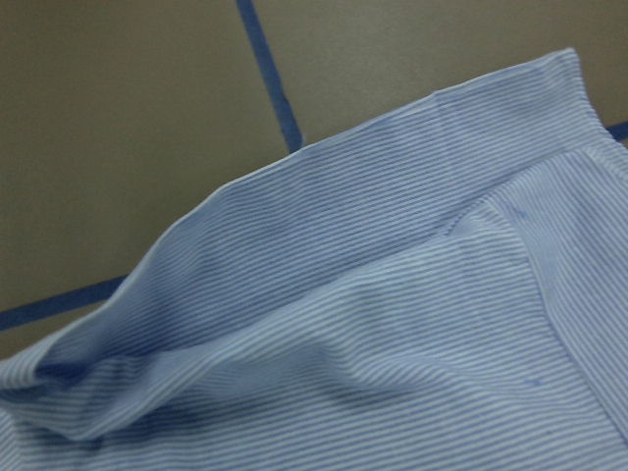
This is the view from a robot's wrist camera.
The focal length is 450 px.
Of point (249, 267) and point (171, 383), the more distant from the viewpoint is point (249, 267).
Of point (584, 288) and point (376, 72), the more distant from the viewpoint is point (376, 72).
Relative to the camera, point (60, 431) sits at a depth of nineteen centimetres.
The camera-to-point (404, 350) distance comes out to twenty-one centimetres.
